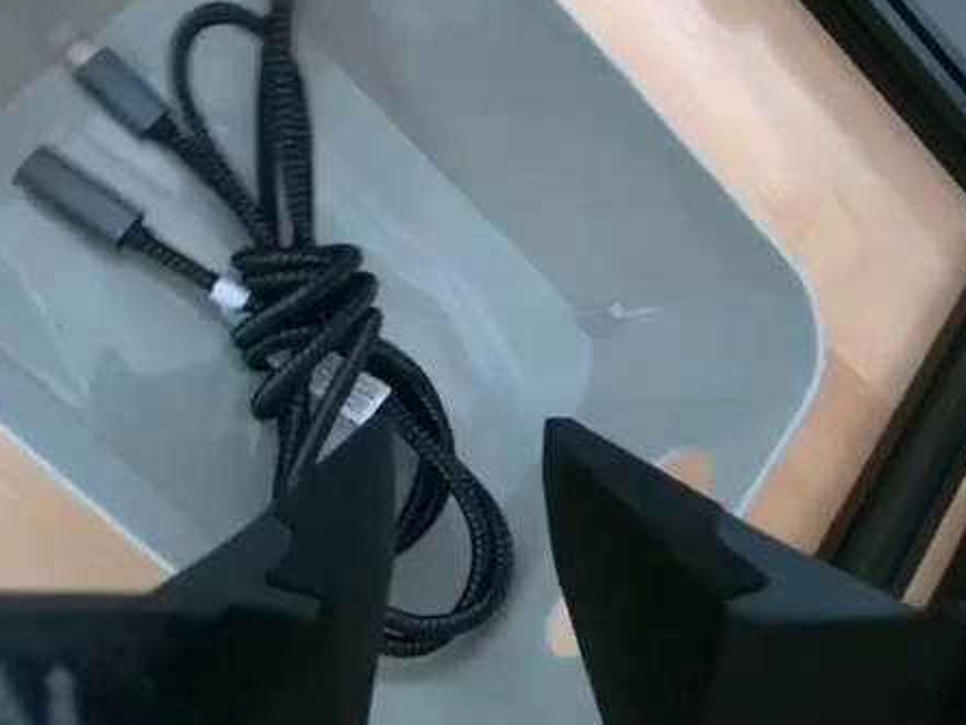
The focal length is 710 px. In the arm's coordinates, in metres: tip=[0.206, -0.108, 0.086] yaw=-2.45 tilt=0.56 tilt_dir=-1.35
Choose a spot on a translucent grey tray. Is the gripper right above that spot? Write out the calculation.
Translucent grey tray: at (686, 268)
Where the gripper would land: (341, 442)
Offset right in the image ≈ 0.082 m
Offset up in the image ≈ 0.045 m
Image right, in the arm's axes = (cos(yaw), sin(yaw)) = (cos(-2.45), sin(-2.45)) = (-0.770, -0.638)
Image up, in the arm's axes = (-sin(yaw), cos(yaw)) = (0.638, -0.770)
Move = offset right × image right + offset up × image up = 0.082 × (-0.770, -0.638) + 0.045 × (0.638, -0.770) = (-0.034, -0.087) m
Target = tip + move = (0.206, -0.108) + (-0.034, -0.087) = (0.172, -0.195) m
Distance to move = √((-0.034)² + (-0.087)²) = 0.093 m
Lined up (within 0.02 m)? 0.093 ≥ 0.02, so no
